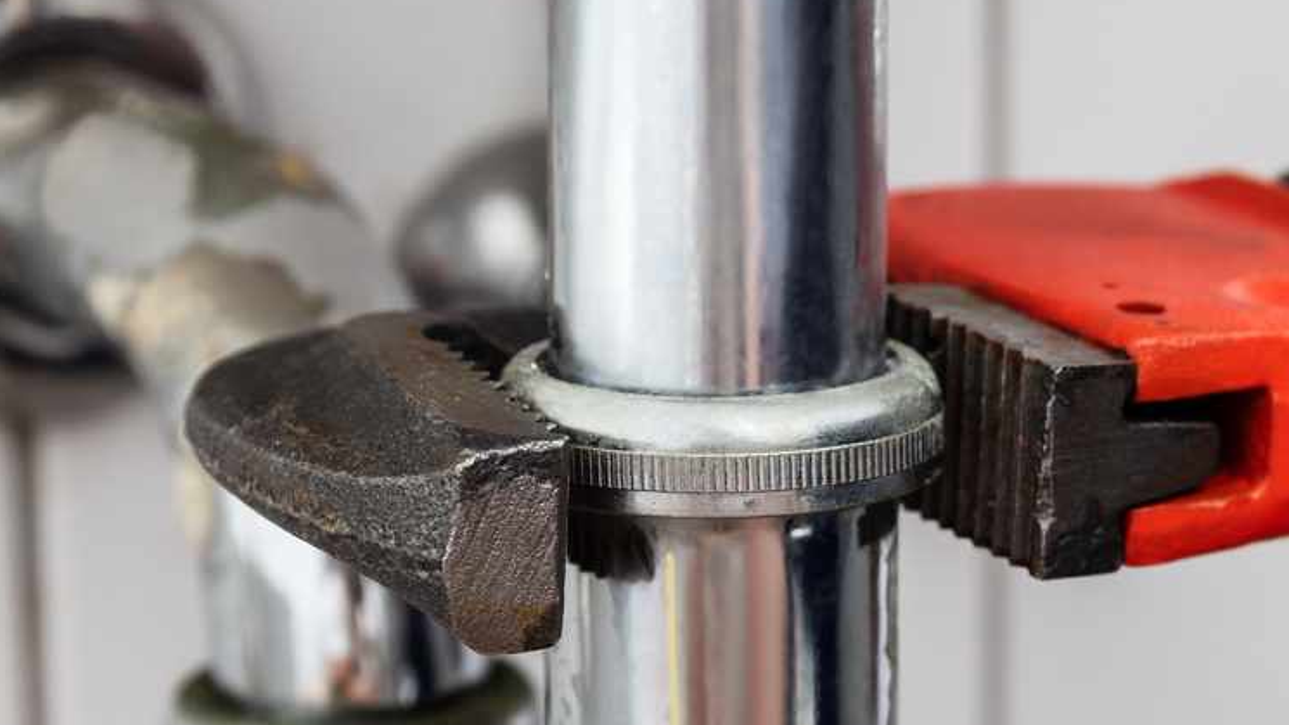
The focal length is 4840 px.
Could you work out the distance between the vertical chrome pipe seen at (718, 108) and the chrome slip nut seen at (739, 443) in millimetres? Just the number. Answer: 31
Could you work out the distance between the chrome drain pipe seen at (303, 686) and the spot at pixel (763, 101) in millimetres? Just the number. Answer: 120
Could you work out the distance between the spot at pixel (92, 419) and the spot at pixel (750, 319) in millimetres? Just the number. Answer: 192
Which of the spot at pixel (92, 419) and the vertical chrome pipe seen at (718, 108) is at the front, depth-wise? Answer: vertical chrome pipe seen at (718, 108)
